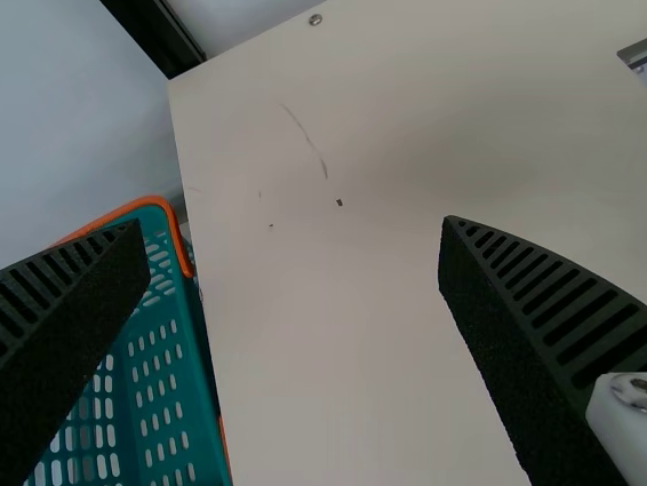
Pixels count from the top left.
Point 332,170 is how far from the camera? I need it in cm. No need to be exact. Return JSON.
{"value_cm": 36}
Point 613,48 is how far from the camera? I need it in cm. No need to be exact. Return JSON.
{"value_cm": 32}
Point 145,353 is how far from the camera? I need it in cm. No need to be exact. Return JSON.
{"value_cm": 62}
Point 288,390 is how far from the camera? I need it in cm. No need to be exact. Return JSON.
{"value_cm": 30}
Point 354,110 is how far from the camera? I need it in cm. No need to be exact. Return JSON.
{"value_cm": 37}
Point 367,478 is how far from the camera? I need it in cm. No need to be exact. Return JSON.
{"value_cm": 27}
